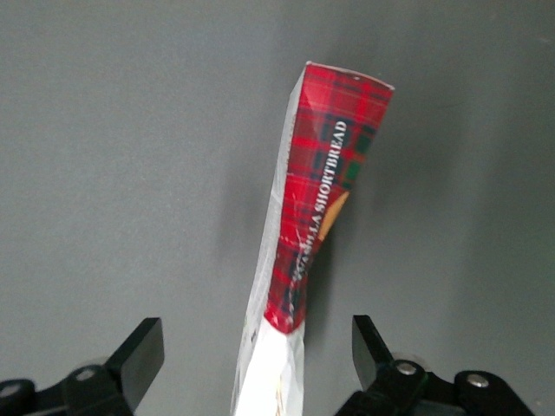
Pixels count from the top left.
Question: Using depth, how far is the spot at column 289, row 366 from the spot at column 460, row 89? No need to be exact. Say it as you would aloud.
Answer: twenty-three centimetres

Question: Calculate the distance from the spot at column 245, row 258 to the spot at column 122, row 102. No need to be exact. Say it as you would aloud.
Answer: fourteen centimetres

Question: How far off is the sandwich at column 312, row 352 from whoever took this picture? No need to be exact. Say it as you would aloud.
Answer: not in this picture

